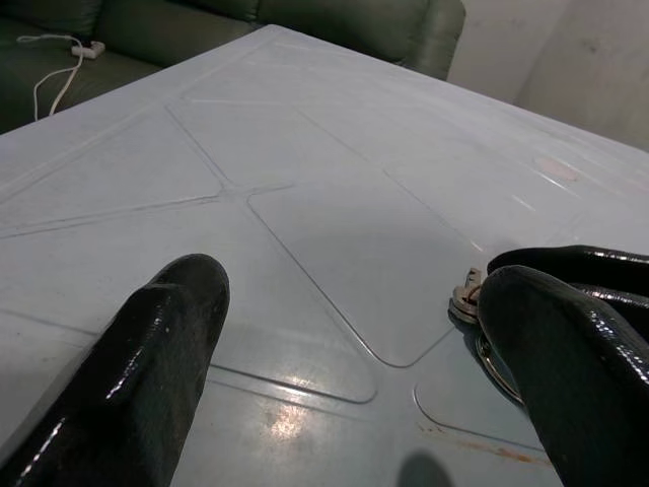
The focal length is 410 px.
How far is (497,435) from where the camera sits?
0.410 feet

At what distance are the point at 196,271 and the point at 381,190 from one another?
179 millimetres

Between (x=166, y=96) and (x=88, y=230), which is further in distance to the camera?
(x=166, y=96)

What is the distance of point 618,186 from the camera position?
467 millimetres

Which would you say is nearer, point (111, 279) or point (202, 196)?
point (111, 279)

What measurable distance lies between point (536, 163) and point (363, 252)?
33.4 centimetres

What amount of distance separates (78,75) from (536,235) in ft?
3.585

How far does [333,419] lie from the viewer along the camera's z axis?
0.370ft

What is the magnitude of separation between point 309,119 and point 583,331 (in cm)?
29.1

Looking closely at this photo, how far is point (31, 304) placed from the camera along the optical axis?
11.2 centimetres

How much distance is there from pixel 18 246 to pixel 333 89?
0.366 metres

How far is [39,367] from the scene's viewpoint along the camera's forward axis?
0.320 ft

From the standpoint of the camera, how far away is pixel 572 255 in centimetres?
15.7

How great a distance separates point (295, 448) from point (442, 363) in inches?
2.55

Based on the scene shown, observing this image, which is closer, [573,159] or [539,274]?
[539,274]

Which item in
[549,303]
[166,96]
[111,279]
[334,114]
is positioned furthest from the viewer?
[334,114]

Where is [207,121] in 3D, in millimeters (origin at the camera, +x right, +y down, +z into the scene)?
(-77, -79, 262)

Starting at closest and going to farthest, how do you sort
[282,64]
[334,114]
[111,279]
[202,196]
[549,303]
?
[549,303]
[111,279]
[202,196]
[334,114]
[282,64]

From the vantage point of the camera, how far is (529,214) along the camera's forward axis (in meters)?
0.300

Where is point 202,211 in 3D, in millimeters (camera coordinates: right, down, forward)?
(-54, -14, 177)

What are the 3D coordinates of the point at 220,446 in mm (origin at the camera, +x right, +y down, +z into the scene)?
(-25, 47, 96)

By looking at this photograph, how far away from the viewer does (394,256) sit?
0.639ft

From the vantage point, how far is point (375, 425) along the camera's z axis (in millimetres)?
115
